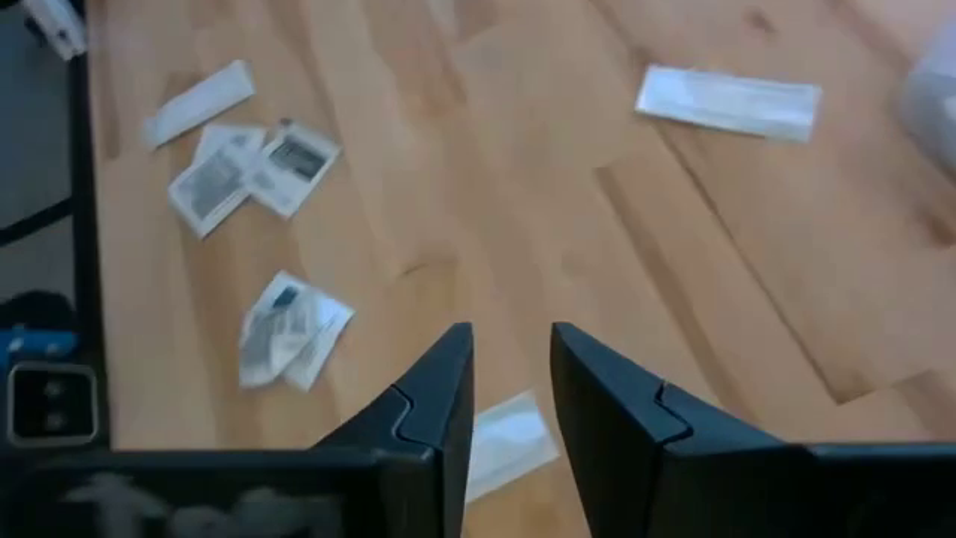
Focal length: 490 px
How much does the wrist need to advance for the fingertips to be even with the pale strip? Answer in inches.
3.7 inches
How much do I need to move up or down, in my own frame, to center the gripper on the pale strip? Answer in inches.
Down: 4.2 inches
